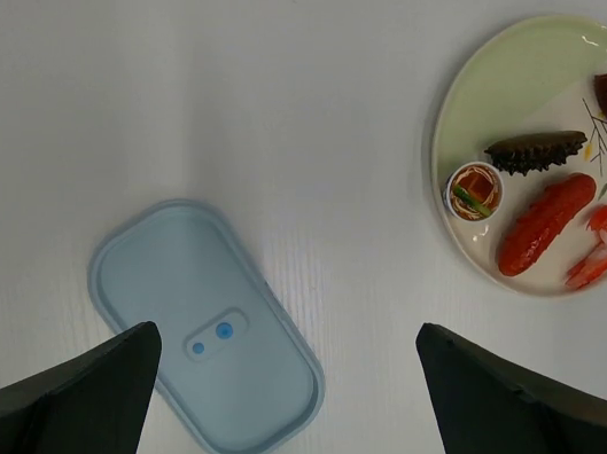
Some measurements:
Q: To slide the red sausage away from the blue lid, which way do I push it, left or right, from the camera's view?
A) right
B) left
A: A) right
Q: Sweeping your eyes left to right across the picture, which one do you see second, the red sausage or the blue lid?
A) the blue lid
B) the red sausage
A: B) the red sausage
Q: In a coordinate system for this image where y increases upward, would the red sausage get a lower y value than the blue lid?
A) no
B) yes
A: A) no
